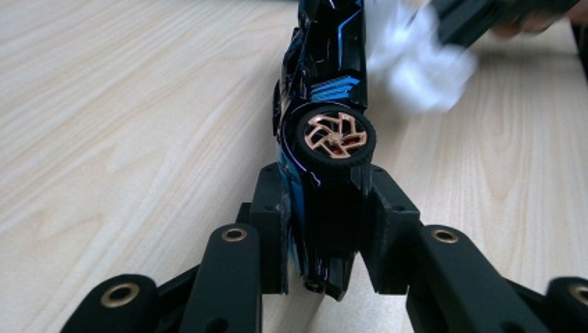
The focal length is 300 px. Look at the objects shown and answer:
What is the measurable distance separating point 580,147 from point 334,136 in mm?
207

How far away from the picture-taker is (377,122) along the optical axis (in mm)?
181

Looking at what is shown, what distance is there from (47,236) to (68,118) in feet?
0.217

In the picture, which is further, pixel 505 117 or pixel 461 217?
pixel 505 117

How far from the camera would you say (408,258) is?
75mm

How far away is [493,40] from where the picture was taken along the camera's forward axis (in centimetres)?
25.9

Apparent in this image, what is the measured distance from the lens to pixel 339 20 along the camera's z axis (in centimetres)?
9.1

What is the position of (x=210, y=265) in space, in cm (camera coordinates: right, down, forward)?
(-1.7, 2.0, 6.0)

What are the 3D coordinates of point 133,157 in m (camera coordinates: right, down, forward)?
(-0.078, -0.005, 0.146)

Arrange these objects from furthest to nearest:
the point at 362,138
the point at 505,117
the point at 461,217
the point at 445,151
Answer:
the point at 505,117 > the point at 445,151 > the point at 461,217 > the point at 362,138

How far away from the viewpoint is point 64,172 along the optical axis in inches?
5.39

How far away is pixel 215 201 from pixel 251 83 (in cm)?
8.5

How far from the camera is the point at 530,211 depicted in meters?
0.156

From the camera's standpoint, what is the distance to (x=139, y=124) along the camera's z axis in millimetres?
159

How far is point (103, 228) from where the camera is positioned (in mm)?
124

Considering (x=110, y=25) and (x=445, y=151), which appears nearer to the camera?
(x=445, y=151)

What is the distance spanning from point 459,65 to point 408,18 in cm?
3.0
